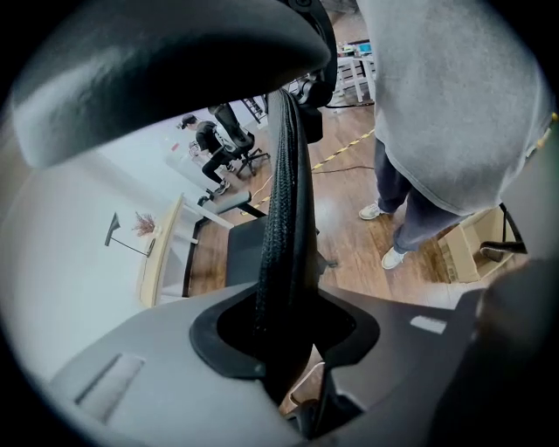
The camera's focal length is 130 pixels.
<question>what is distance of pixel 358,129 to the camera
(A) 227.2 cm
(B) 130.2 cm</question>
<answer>B</answer>
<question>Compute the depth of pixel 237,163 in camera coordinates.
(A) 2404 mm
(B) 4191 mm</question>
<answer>A</answer>
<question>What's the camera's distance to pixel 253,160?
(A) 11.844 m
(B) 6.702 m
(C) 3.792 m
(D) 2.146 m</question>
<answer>D</answer>
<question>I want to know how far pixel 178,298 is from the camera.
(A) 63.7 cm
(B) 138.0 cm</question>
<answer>B</answer>
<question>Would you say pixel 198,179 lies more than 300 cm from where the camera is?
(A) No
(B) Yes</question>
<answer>A</answer>
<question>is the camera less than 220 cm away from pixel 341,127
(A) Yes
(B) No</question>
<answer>A</answer>
